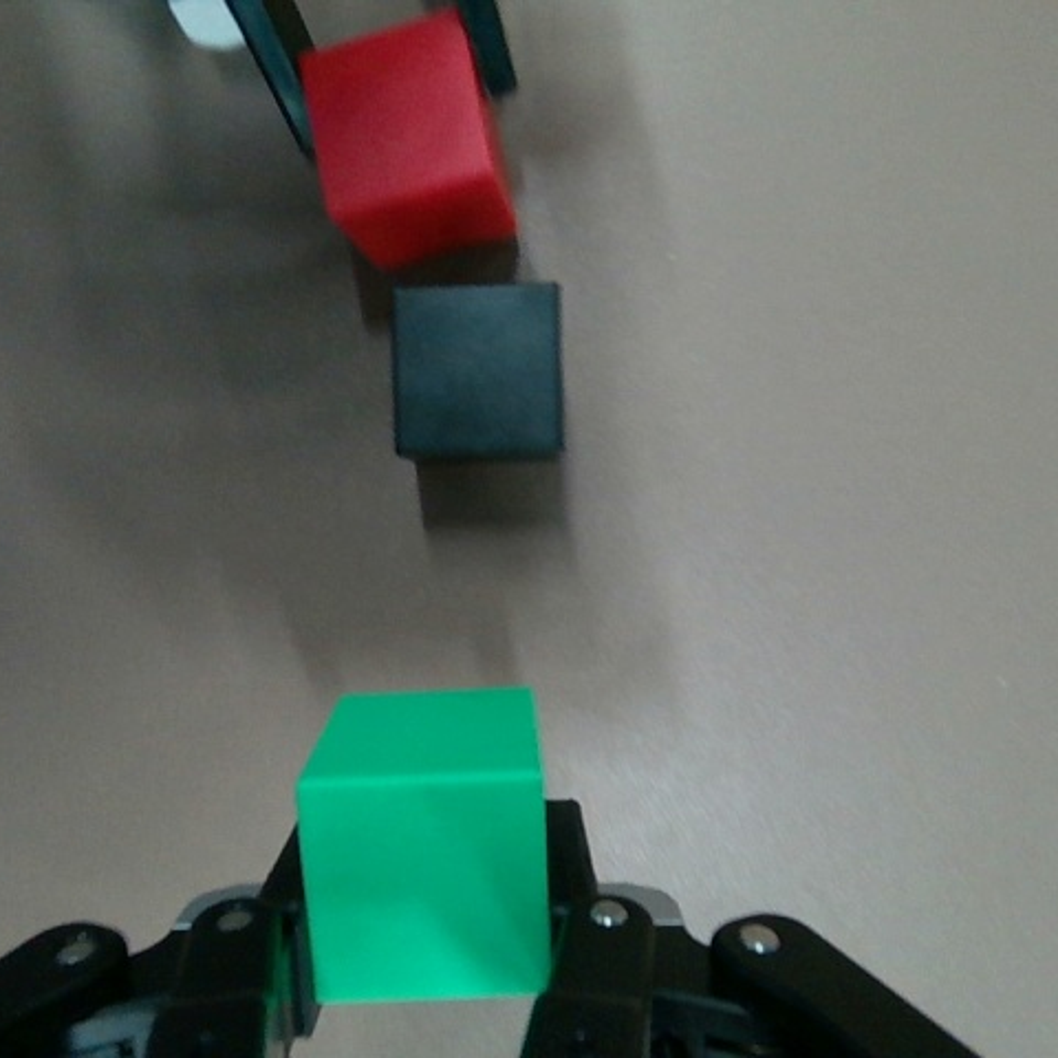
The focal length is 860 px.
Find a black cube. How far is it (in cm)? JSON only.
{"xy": [479, 366], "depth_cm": 15.9}
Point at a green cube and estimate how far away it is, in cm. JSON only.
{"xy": [424, 873], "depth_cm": 11.5}
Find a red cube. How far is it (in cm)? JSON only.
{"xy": [406, 139], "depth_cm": 17.1}
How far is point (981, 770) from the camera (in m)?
0.205
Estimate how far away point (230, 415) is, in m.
0.209
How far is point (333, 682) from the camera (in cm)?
20.9
